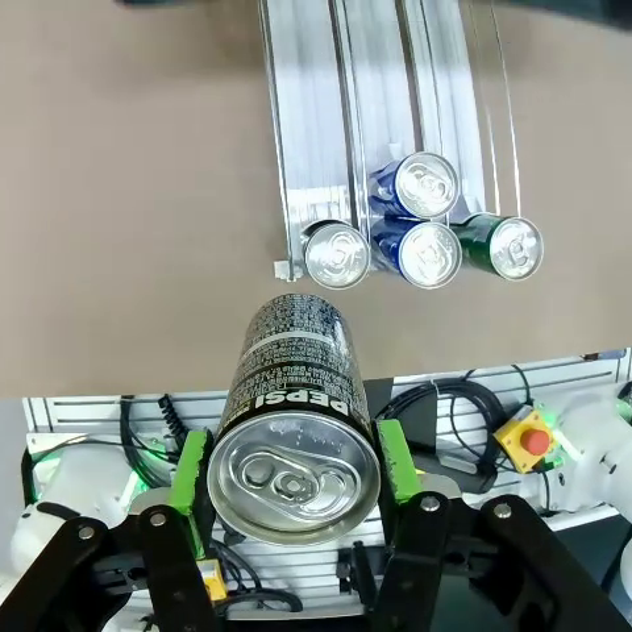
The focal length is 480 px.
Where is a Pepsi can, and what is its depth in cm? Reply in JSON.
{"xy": [291, 427], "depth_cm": 12.7}
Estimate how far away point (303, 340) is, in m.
0.17
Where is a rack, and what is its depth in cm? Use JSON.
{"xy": [364, 119], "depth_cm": 45.2}
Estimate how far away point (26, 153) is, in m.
0.48
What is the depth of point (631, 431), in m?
0.54
